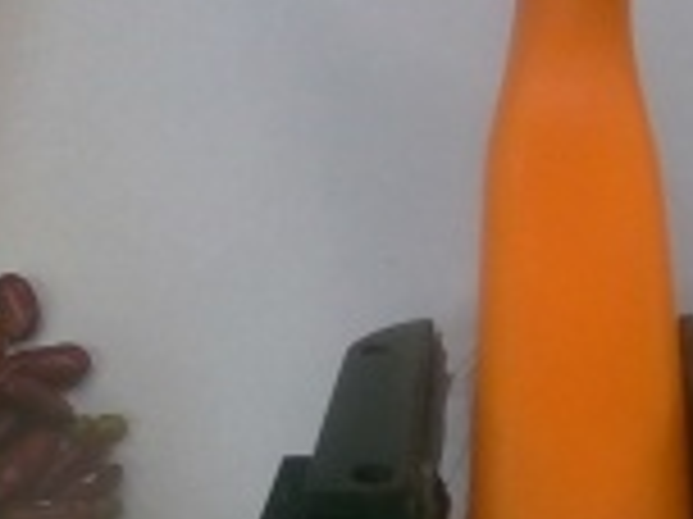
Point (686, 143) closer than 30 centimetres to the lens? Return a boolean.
True
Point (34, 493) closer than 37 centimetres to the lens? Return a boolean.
True
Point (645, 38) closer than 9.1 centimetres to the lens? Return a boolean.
False
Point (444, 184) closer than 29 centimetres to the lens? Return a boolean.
True
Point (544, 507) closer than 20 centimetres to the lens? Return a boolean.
True
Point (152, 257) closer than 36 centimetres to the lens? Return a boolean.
True
